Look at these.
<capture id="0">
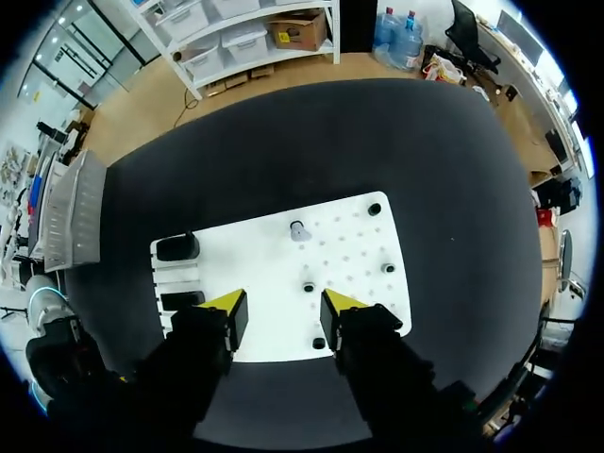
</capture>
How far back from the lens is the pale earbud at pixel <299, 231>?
17.4 cm

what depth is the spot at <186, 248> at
18.5 cm

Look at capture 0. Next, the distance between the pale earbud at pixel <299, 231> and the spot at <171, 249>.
14.0 cm

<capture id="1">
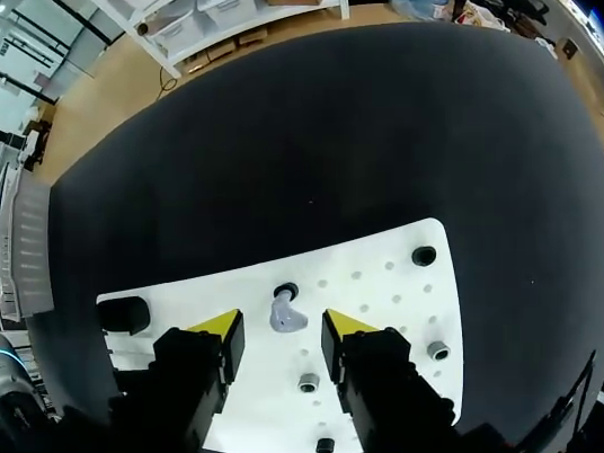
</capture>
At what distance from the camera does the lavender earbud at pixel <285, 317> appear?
10.2 cm

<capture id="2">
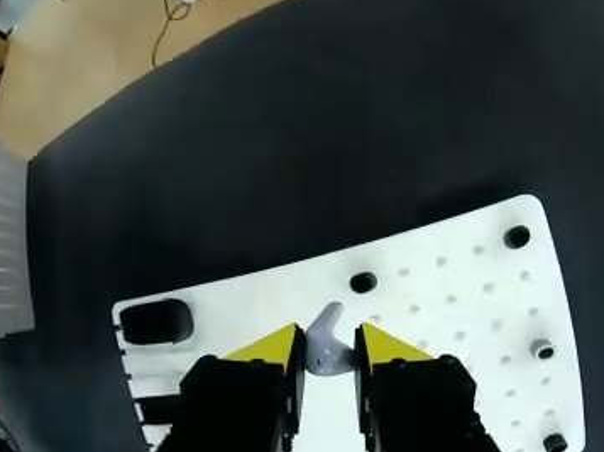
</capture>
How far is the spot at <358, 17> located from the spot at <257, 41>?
7.4 cm

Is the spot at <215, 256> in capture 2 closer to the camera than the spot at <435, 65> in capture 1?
No

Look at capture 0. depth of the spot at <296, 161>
22.2 cm

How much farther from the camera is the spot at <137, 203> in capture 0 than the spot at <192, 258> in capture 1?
9.5 cm

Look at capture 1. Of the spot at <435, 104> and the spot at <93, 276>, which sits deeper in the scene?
The spot at <93, 276>

